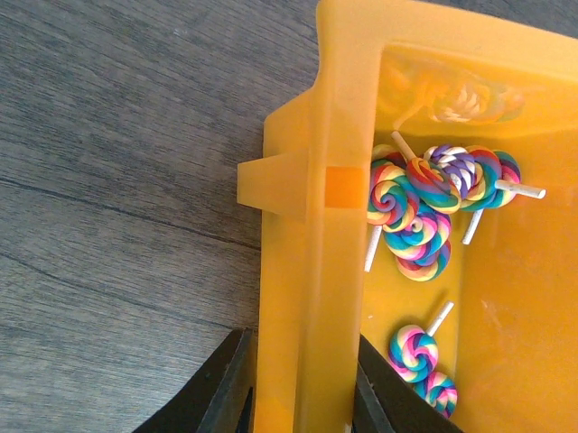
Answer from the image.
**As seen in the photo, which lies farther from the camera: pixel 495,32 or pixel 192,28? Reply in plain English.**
As for pixel 495,32 and pixel 192,28, the farther away is pixel 192,28.

